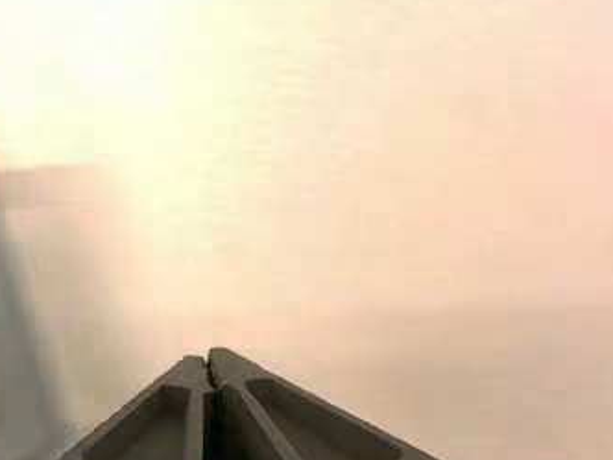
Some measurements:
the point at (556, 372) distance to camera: 33 cm.
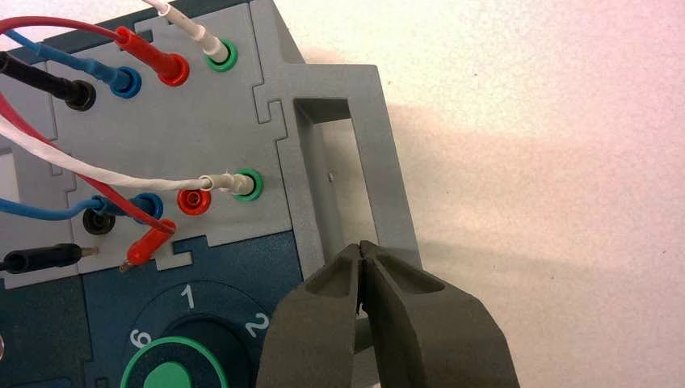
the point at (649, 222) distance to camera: 20 cm.
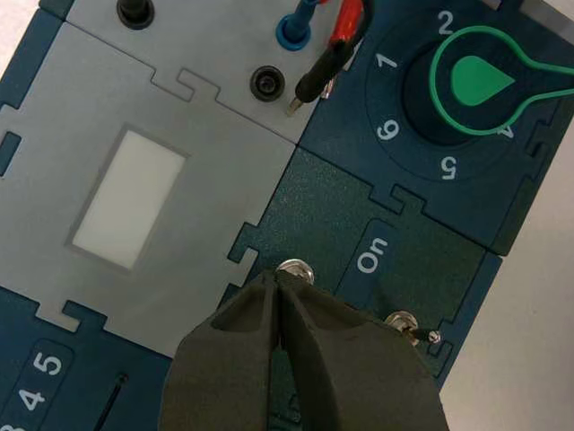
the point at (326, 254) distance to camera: 16 cm.
